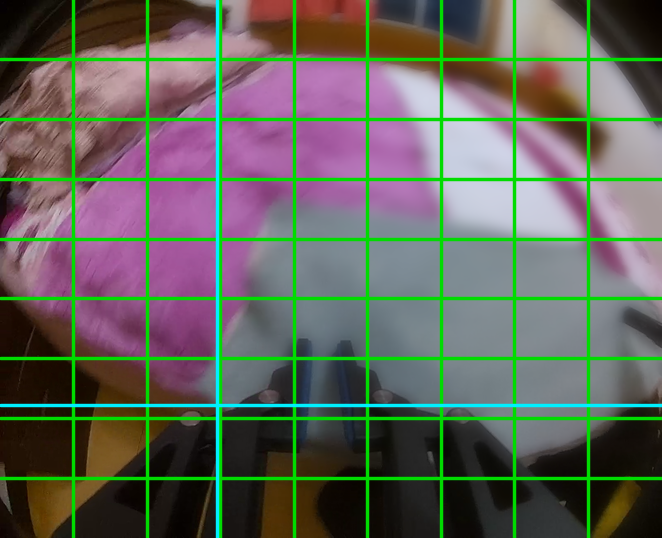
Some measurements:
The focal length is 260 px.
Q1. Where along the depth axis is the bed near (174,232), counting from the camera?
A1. 15.9 cm, roughly.

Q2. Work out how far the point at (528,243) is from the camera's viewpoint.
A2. I'd say 17.2 cm.

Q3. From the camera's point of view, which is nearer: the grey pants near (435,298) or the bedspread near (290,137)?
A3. That would be the grey pants.

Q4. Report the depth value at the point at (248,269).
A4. Its depth is about 13.7 cm.

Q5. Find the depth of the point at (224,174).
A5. Around 21.9 cm.

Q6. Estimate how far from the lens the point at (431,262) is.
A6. The point at (431,262) sits about 14.9 cm away.

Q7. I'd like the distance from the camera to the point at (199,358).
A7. Approximately 12.6 cm.

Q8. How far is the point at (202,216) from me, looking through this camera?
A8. Its depth is about 17.9 cm.

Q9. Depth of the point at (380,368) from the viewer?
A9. Approximately 11.6 cm.

